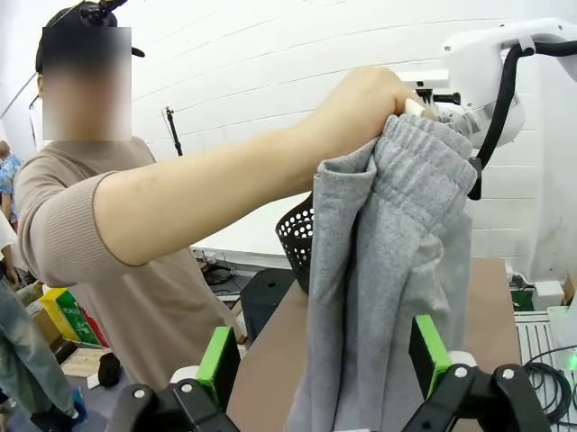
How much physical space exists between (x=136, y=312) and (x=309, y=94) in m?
1.476

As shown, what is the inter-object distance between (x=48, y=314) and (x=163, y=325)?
7.424 ft

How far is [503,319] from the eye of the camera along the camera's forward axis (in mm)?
583

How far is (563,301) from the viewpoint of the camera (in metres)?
1.161

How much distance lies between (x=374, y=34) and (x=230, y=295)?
1.874 meters

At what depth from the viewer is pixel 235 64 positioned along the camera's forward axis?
1.756 metres

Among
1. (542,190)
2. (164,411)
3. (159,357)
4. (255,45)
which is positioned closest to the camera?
(164,411)

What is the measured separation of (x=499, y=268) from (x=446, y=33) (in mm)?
1168

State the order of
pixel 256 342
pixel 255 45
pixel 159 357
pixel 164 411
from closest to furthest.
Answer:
pixel 164 411
pixel 159 357
pixel 256 342
pixel 255 45

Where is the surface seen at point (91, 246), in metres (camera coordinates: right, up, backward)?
(-0.172, -0.023, -0.251)

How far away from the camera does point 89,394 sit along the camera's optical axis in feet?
5.224

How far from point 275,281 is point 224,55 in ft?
4.382

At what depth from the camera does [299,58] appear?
160.5 centimetres

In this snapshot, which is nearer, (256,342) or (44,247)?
(44,247)

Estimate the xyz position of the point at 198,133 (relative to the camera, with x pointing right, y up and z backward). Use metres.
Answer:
(-0.592, 0.582, -2.088)

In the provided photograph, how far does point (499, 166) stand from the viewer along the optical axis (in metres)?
1.429

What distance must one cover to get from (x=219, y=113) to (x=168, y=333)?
165.4 cm

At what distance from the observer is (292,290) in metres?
0.868

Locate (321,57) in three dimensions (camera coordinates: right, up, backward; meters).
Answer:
(0.179, 0.854, -1.558)

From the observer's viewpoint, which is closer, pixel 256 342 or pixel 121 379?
pixel 256 342

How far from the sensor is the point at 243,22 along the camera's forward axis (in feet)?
5.293

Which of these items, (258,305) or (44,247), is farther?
(258,305)

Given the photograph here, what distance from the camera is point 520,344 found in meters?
0.639
